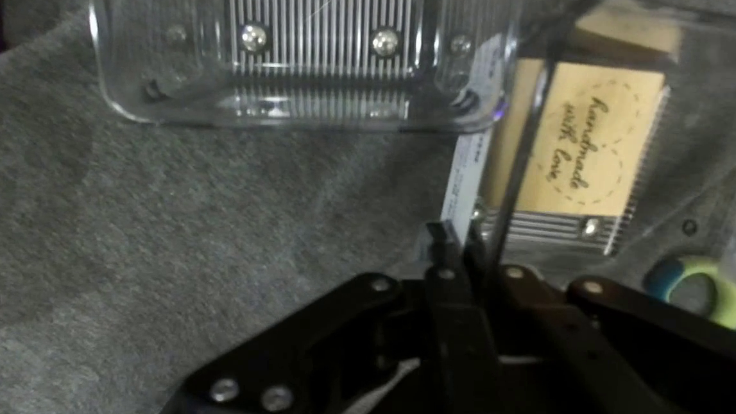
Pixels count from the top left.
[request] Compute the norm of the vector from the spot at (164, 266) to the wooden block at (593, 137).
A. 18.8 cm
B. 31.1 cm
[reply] A.
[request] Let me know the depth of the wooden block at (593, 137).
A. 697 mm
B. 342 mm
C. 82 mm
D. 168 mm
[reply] D.
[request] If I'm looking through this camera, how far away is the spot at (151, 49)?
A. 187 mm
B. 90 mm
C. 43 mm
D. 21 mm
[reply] A.
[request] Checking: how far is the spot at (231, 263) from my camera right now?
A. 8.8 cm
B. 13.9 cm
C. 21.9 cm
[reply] C.
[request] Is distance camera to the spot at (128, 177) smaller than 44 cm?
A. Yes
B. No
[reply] A.
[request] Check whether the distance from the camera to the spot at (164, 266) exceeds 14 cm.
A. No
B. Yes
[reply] B.
